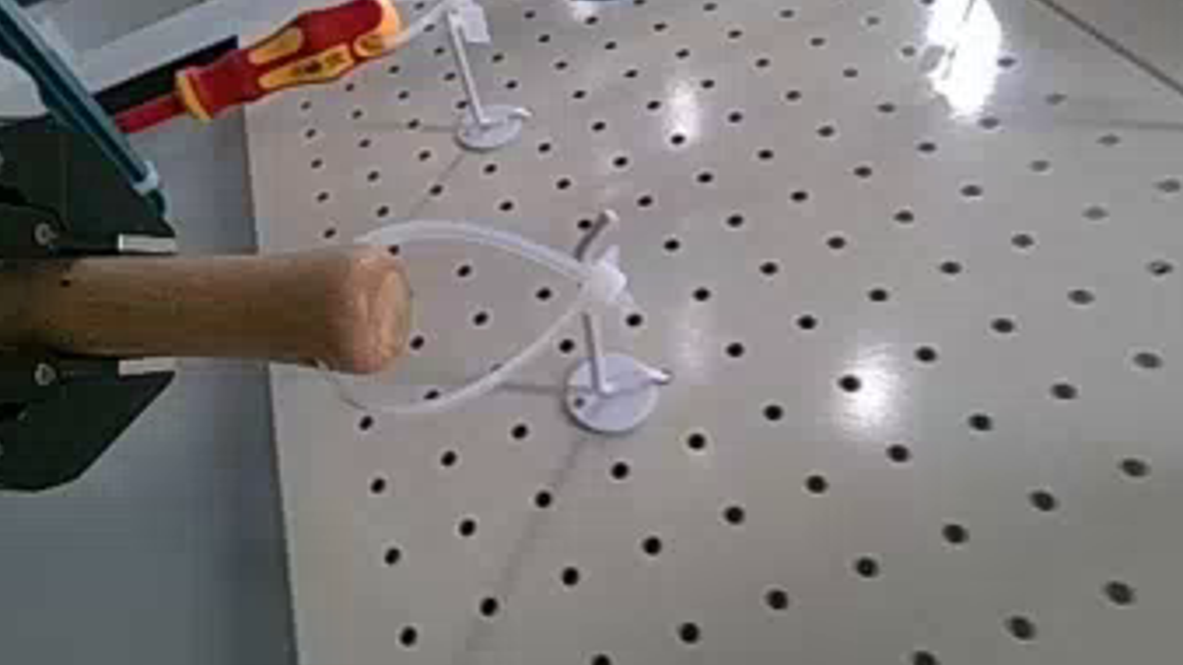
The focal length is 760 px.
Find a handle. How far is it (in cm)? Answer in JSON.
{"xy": [176, 309], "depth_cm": 10.7}
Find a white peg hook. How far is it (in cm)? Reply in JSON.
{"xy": [603, 390], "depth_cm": 28.3}
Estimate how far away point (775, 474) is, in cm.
25.5
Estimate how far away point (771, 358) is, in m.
0.28
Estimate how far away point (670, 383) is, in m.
0.28
